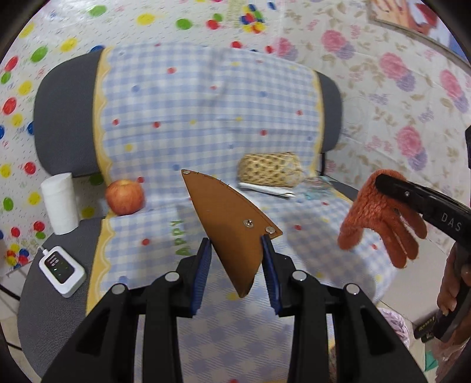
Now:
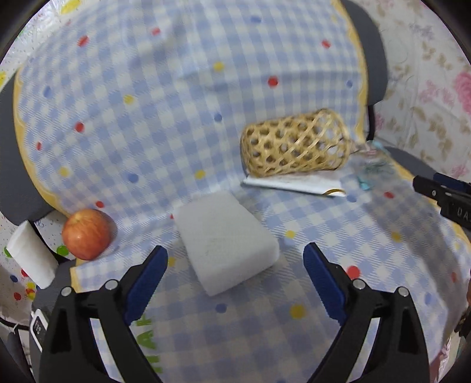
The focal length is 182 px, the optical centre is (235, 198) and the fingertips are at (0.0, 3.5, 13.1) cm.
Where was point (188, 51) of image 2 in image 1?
[226, 105]
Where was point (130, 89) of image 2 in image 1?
[195, 116]
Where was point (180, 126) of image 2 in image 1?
[212, 146]
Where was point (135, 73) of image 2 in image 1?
[199, 109]
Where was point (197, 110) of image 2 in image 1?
[222, 139]
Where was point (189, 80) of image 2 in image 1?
[222, 122]
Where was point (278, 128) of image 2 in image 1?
[262, 158]
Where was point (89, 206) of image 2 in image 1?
[131, 178]
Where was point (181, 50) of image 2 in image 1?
[223, 103]
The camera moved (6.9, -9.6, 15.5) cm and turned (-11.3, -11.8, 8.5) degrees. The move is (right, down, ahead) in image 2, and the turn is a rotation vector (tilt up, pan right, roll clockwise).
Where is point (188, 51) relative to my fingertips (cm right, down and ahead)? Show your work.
Same point in image 1: (226, 105)
Lens distortion: too large to triangulate
Estimated depth ≈ 15.2 cm
Right of the camera ≈ -5.4 cm
Down from the camera ≈ -16.9 cm
Offset = (right, down, depth) - fingertips = (-5.4, -16.9, 15.2) - (0.0, 3.5, 13.1) = (-5.4, -20.4, 2.1) cm
Between the fingers? no
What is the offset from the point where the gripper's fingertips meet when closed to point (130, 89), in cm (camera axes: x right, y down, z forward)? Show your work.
Same point in image 1: (195, 116)
Lens distortion: too large to triangulate
Estimated depth ≈ 14.5 cm
Right of the camera ≈ -11.2 cm
Down from the camera ≈ -11.8 cm
Offset = (right, down, depth) - fingertips = (-11.2, -11.8, 14.5) - (0.0, 3.5, 13.1) = (-11.2, -15.3, 1.4) cm
Between the fingers? no
